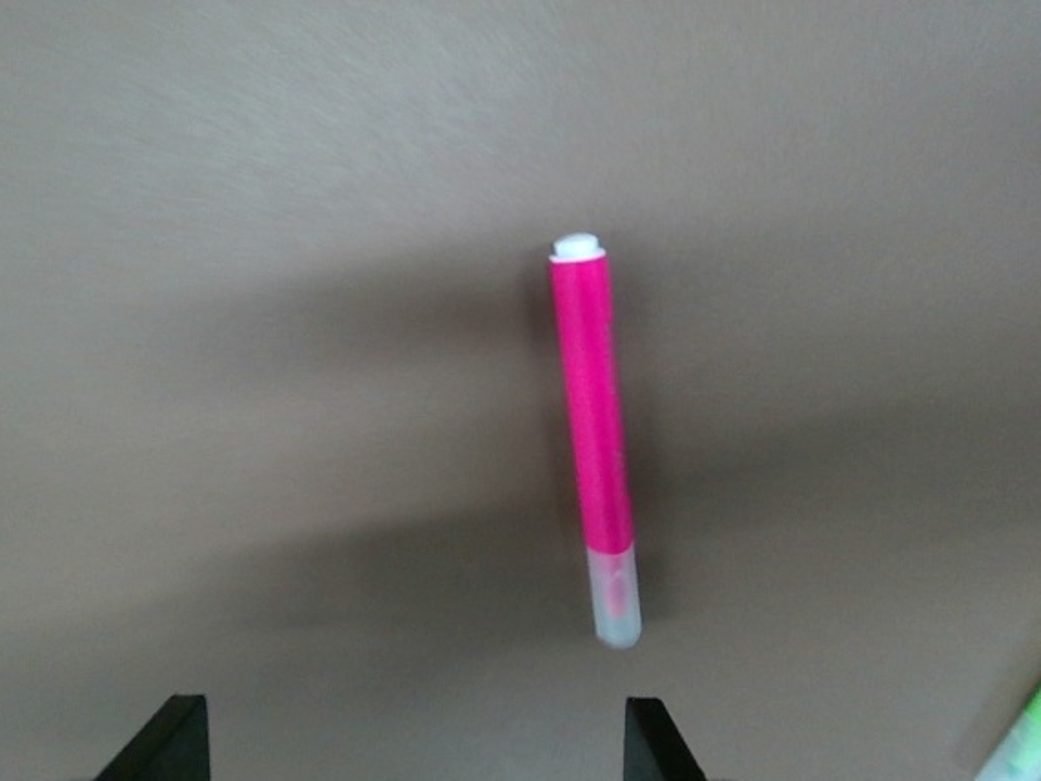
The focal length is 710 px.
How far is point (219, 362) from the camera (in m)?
0.21
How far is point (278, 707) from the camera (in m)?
0.26
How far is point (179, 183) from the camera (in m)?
0.20
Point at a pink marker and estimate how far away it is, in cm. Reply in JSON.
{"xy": [580, 283], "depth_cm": 19.9}
